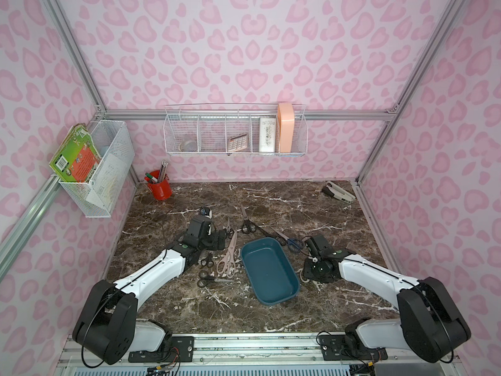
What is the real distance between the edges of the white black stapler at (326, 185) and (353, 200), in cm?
14.3
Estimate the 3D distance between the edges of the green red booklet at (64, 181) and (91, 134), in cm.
18.3
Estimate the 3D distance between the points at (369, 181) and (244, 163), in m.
0.66
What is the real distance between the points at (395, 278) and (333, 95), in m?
0.73
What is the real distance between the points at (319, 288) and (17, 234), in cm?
93.1
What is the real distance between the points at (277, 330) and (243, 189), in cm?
64.6
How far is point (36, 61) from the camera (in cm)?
66.9
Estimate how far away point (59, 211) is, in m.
0.75
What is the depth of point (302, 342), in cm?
77.0
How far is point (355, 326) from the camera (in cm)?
65.7
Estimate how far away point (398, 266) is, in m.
0.97
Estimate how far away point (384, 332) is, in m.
0.55
